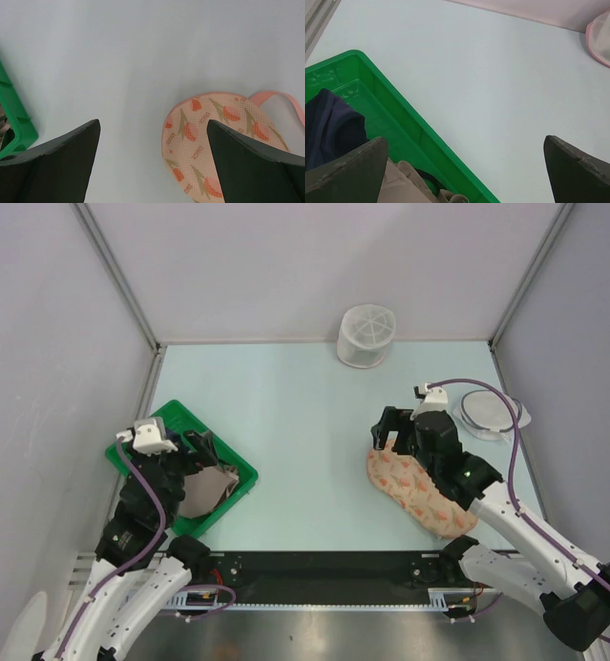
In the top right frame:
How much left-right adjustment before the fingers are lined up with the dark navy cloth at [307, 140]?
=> left: 18.6 centimeters
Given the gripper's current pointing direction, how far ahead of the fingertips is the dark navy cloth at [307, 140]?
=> 9.4 centimeters
